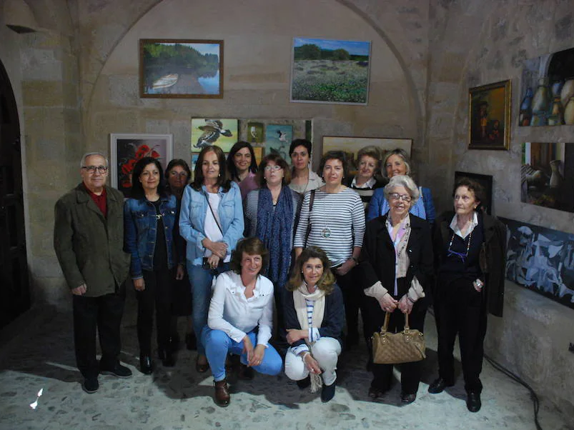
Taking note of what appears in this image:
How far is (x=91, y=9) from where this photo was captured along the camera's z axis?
5.71m

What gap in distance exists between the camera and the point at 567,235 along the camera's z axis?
3.94 m

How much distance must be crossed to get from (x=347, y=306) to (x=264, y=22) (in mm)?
3446

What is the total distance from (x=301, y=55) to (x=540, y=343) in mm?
3950

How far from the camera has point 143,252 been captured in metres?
3.93

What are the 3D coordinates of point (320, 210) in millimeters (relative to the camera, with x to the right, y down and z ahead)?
(266, -37, 4042)

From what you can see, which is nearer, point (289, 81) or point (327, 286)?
point (327, 286)

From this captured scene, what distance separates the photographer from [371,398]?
385 centimetres

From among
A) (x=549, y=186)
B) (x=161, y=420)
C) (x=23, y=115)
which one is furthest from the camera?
(x=23, y=115)

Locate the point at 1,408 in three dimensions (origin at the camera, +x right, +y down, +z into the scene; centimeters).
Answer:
(-202, 137, 359)

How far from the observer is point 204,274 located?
3993 mm

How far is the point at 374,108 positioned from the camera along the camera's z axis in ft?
20.2

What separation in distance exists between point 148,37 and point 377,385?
177 inches

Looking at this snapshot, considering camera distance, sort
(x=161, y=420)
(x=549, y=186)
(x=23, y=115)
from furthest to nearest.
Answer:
1. (x=23, y=115)
2. (x=549, y=186)
3. (x=161, y=420)

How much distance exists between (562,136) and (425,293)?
1690 millimetres

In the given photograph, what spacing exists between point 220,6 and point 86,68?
66.6 inches

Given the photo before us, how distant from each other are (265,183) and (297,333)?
124 centimetres

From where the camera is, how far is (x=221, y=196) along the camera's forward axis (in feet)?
13.2

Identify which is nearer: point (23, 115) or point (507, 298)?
point (507, 298)

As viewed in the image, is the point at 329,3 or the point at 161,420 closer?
the point at 161,420

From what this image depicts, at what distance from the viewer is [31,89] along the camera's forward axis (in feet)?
17.1

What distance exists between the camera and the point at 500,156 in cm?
484

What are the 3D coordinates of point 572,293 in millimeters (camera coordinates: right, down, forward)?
(2138, 585, 3841)
